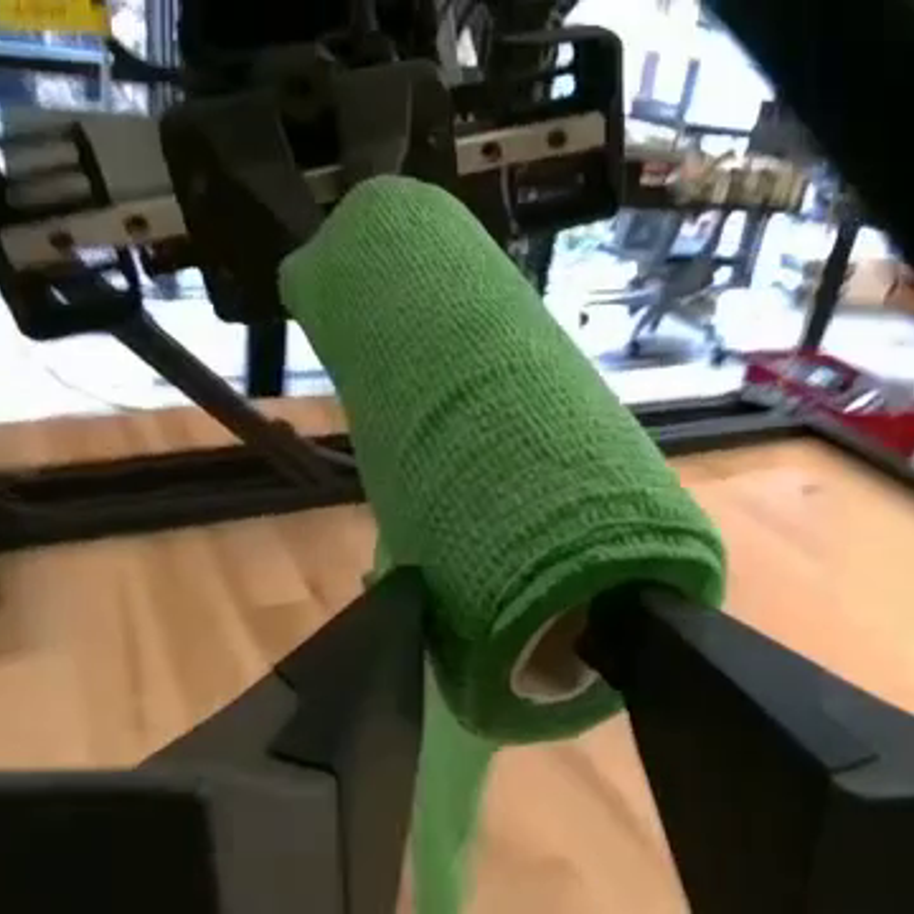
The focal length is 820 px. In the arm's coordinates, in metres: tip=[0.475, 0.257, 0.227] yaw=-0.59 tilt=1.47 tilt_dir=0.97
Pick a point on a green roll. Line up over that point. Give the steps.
Green roll: at (529, 498)
Where the gripper would land: (531, 598)
Offset right in the image ≈ -0.002 m
Offset up in the image ≈ 0.002 m
Image right, in the arm's axes = (cos(yaw), sin(yaw)) = (cos(-0.59), sin(-0.59)) = (0.831, -0.556)
Image up, in the arm's axes = (-sin(yaw), cos(yaw)) = (0.556, 0.831)
Move = offset right × image right + offset up × image up = -0.002 × (0.831, -0.556) + 0.002 × (0.556, 0.831) = (-0.001, 0.003) m
Goal = tip + move = (0.475, 0.257) + (-0.001, 0.003) = (0.474, 0.260) m
Length of the move = √((-0.001)² + 0.003²) = 0.003 m
Lined up before moving (within 0.02 m)? 0.003 < 0.02, so yes
